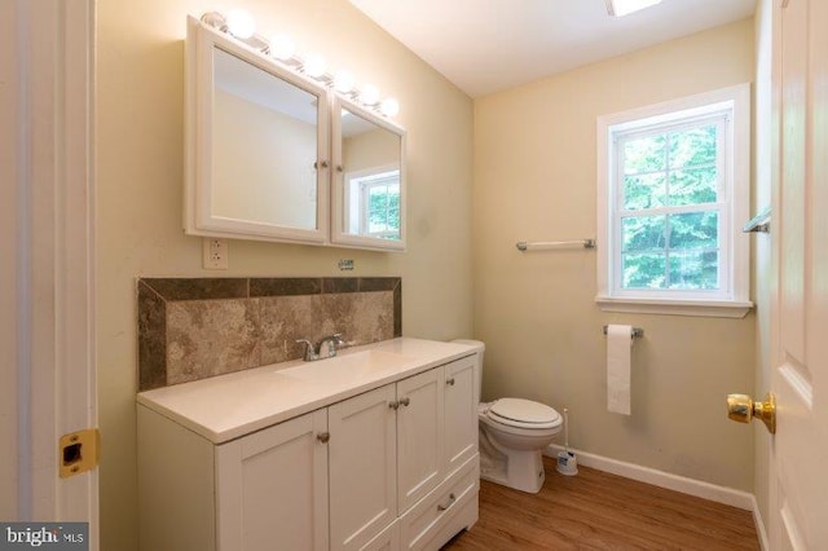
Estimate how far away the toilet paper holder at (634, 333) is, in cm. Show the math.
Endpoints: (602, 330), (644, 333)
Physical size ≈ 24.7 cm
Apparent size = √((644 - 602)² + (333 - 330)²) = 42 px
Focal length ≈ 380 px
Distance = focal length × physical size / apparent size = 380 × 24.7 / 42 = 223.5 cm
